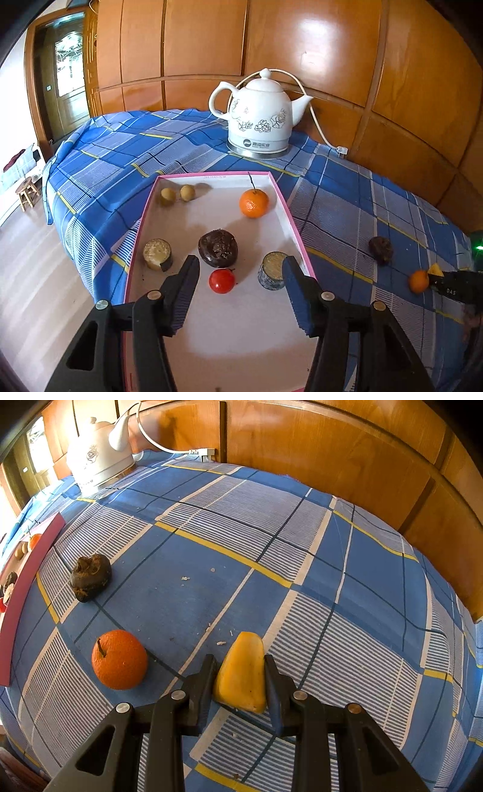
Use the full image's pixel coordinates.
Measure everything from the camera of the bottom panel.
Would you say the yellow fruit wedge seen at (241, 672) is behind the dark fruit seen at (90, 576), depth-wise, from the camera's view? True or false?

false

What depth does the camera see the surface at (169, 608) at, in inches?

5.5 inches

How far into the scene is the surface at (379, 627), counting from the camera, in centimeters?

13.7 centimeters

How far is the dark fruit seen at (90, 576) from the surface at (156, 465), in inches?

13.4 inches

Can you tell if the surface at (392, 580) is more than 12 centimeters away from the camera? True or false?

true

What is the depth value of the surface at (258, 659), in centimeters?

10.2 centimeters

